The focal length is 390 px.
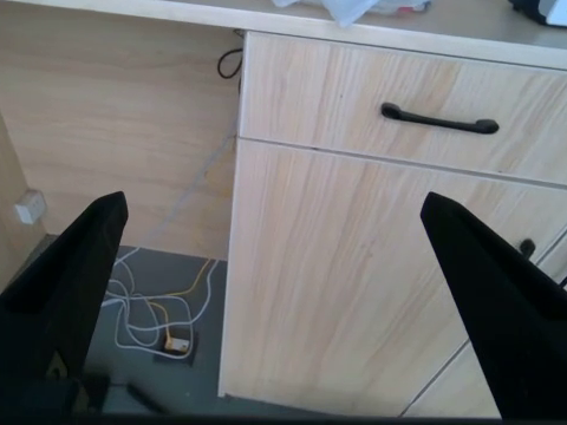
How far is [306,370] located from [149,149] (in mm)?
730

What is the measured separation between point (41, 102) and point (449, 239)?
3.886 feet

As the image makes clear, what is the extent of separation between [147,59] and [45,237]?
32.07 inches

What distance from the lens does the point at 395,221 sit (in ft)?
1.822

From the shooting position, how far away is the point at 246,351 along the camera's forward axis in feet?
2.736

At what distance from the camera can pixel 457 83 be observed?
42.3 cm

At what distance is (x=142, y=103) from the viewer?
3.286ft

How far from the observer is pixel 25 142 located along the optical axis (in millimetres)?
1098

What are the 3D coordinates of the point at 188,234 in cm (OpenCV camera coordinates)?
(-32.9, 7.6, 130.8)

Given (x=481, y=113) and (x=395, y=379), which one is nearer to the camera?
(x=481, y=113)

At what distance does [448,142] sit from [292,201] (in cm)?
20.5

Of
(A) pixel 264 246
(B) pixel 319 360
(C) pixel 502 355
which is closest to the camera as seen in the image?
(C) pixel 502 355

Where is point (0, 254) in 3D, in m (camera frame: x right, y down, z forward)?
(-0.893, 0.132, 1.136)

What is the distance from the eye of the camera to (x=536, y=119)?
445 mm

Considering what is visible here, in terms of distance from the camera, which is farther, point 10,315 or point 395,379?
point 395,379

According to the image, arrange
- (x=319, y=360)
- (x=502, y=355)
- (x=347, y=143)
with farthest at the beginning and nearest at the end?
(x=319, y=360) → (x=347, y=143) → (x=502, y=355)

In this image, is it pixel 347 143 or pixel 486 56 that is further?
pixel 347 143

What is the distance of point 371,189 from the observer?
1.712 feet

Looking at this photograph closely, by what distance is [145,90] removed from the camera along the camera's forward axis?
0.979 meters

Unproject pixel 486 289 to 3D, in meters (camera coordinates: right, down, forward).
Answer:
(0.050, 0.019, 0.101)

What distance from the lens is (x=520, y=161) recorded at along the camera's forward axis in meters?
0.480

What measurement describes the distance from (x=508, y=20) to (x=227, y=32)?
59.9 centimetres

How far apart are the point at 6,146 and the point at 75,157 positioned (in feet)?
0.643
